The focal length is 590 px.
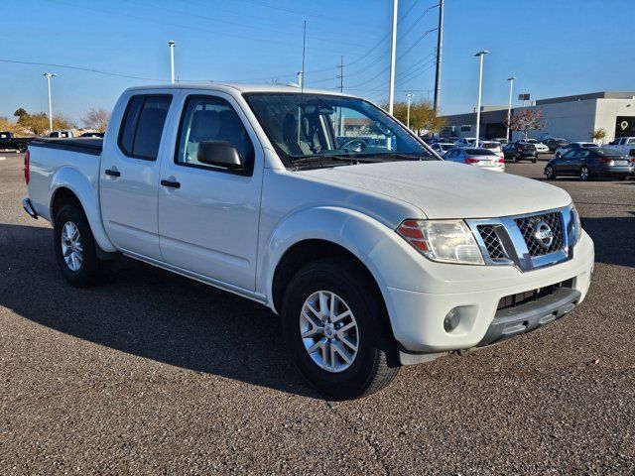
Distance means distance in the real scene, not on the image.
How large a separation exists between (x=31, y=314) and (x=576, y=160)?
2382 cm

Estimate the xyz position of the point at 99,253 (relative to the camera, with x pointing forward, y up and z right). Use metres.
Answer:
(5.71, -0.15, -2.10)

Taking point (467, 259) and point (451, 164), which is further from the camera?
point (451, 164)

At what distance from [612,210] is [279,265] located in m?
11.6

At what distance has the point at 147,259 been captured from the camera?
5113mm

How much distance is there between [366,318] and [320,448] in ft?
2.41

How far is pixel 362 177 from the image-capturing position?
381 cm

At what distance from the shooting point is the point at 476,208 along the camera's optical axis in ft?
10.8

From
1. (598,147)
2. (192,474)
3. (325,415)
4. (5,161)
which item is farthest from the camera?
(5,161)

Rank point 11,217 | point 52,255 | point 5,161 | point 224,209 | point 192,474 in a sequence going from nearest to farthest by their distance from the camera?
point 192,474
point 224,209
point 52,255
point 11,217
point 5,161

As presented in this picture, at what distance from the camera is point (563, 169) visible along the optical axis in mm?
25078

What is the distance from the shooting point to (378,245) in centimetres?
323

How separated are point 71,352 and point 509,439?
123 inches

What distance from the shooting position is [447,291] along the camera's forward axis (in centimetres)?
312

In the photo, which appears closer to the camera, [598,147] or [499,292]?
[499,292]

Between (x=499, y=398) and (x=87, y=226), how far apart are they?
4112 mm

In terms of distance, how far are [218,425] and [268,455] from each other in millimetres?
425

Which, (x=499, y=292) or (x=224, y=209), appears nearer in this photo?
(x=499, y=292)

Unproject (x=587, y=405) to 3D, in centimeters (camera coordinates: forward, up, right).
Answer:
(358, -101, 163)

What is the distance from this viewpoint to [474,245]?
322 centimetres

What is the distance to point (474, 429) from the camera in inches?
130

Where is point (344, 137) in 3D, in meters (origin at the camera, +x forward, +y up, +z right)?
(4.80, 0.82, 0.22)

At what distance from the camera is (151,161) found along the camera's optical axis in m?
4.87
